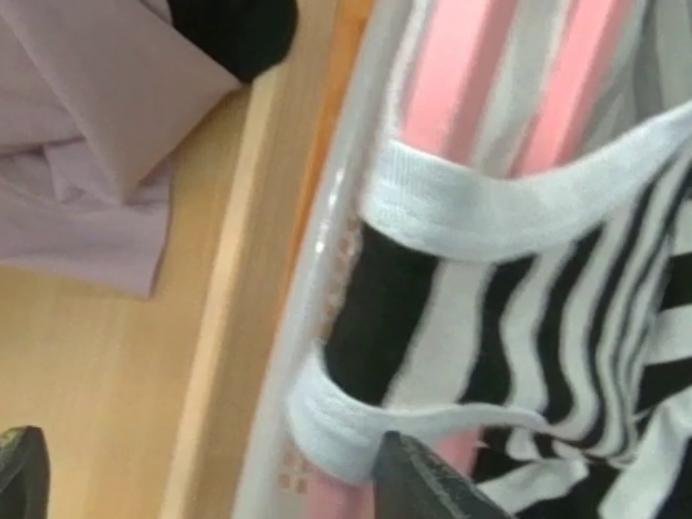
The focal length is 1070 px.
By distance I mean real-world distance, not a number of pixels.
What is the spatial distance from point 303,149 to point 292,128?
17mm

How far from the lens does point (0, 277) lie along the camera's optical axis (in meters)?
0.69

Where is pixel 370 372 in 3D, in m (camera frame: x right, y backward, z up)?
(0.003, -0.147, -0.016)

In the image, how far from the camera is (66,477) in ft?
2.06

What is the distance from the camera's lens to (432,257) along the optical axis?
0.14m

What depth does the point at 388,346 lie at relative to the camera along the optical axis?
147 millimetres

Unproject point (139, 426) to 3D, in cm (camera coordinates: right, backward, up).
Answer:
(-12.4, -62.1, -10.0)

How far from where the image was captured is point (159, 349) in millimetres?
633

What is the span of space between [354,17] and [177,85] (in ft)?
0.51

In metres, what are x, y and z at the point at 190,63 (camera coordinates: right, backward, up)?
(-0.081, -0.543, 0.099)

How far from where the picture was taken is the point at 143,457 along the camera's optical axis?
614 mm

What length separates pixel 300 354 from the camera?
492 mm

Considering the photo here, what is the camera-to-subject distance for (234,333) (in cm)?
57.8

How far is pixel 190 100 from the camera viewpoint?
57.5 centimetres

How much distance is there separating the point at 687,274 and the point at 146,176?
35.9 centimetres
